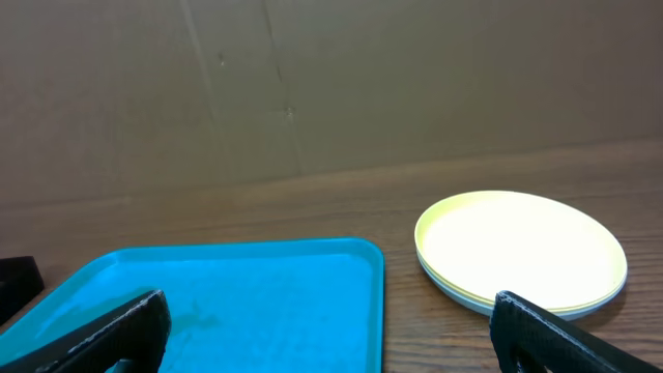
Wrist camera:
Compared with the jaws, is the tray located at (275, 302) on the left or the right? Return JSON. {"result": "left"}
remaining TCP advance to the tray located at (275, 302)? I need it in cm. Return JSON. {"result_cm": 20.0}
